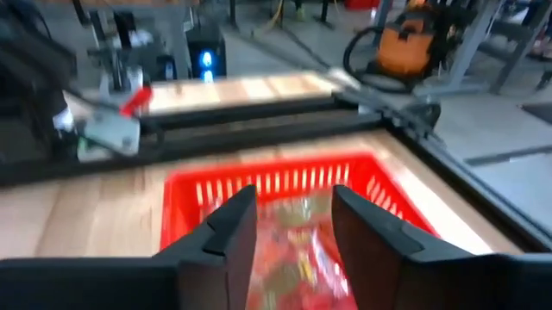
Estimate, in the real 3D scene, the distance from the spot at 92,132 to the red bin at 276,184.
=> 19.0 centimeters
